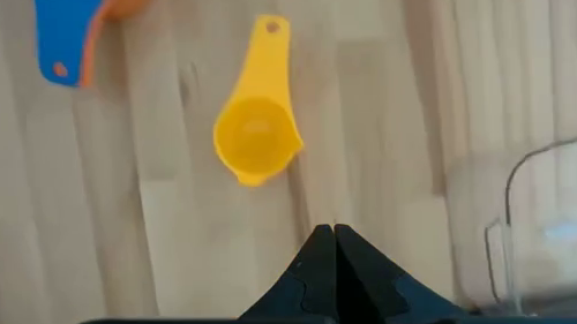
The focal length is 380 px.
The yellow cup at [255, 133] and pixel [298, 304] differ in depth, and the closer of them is pixel [298, 304].
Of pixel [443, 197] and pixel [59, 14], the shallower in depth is pixel [59, 14].
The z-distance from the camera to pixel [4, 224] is 32.2 centimeters.
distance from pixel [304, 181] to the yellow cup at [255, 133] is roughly 6.5 centimeters
